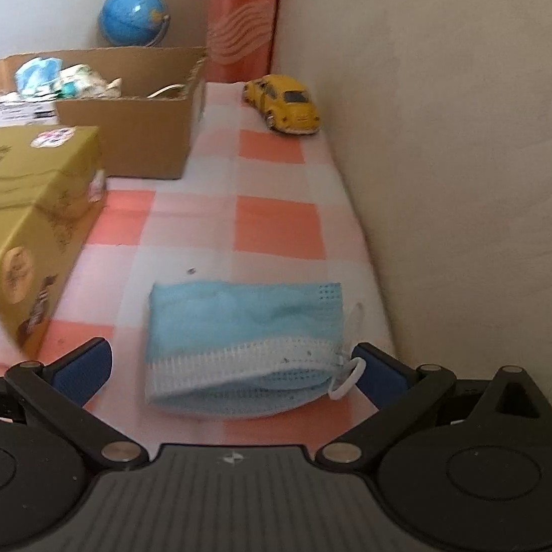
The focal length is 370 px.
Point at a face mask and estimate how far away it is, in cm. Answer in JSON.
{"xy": [246, 345], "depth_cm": 13.6}
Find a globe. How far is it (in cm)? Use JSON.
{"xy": [133, 16], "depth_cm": 84.9}
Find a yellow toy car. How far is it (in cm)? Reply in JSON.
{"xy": [289, 107], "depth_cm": 32.5}
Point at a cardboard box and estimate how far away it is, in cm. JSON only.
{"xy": [126, 134], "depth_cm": 23.7}
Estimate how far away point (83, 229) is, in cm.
20.5
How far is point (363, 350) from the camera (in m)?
0.125
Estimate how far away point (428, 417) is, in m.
0.068
